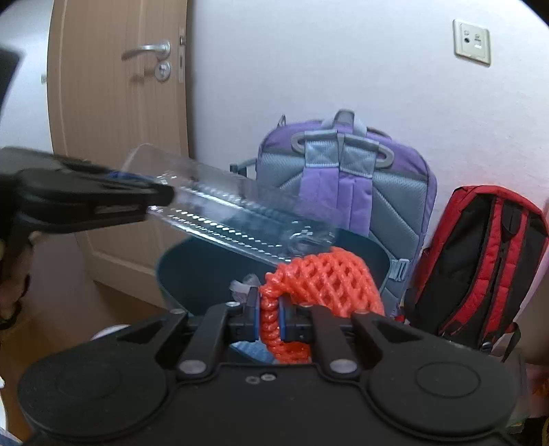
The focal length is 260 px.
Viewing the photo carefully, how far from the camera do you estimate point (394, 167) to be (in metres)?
0.322

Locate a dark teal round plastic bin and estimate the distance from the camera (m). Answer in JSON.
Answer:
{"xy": [178, 274], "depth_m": 0.297}

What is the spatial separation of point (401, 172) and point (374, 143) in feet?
0.188

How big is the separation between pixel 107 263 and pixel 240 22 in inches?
44.26

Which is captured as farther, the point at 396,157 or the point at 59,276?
the point at 59,276

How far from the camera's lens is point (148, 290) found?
1027 mm

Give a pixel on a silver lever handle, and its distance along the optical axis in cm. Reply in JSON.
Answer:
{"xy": [148, 51], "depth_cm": 48.9}

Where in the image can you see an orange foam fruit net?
[323,284]

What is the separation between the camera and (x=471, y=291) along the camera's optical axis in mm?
379

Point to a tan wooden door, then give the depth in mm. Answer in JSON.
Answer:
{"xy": [114, 120], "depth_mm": 660}

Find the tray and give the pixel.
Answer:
[233,215]

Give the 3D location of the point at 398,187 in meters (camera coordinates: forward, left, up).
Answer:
(0.329, -0.183, 0.065)

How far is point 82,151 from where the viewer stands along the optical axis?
0.759 meters

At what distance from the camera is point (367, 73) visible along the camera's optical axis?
434 millimetres

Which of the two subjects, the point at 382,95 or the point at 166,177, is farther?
the point at 382,95

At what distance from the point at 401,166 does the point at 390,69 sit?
0.876 feet

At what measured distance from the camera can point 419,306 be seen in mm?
461

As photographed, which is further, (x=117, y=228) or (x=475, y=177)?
(x=117, y=228)

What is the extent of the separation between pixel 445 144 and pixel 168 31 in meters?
0.734

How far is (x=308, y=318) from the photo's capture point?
3.72 inches

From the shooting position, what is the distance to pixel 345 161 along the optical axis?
34.1cm

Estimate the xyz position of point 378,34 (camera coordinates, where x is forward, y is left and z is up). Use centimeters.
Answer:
(37.7, -22.5, 41.5)

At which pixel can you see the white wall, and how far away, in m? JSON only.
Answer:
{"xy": [308, 68], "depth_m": 0.491}
